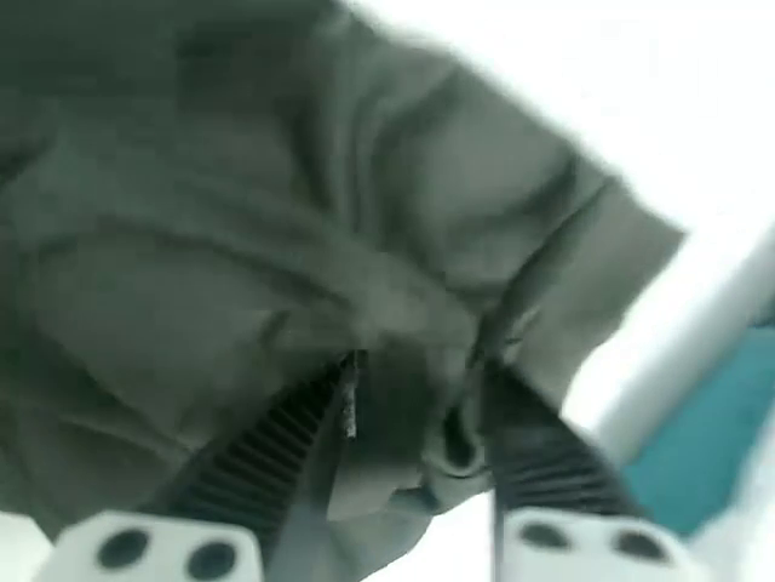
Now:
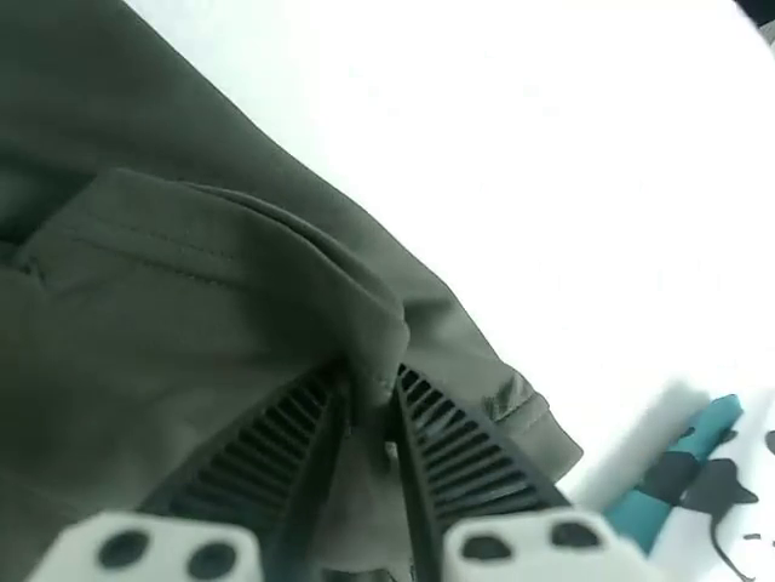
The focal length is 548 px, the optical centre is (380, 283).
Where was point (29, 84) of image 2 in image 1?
out of view
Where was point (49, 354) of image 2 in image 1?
out of view
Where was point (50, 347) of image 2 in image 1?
out of view
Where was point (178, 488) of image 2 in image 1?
on the gripper
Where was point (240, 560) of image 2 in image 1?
on the gripper
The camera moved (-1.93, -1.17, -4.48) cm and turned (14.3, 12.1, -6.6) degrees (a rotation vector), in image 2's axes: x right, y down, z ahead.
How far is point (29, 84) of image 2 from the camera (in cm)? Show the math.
Match in image 1: out of view, so can't triangulate
Depth ≈ 13.1 cm
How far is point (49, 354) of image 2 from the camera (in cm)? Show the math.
Match in image 1: out of view, so can't triangulate
Depth ≈ 13.3 cm
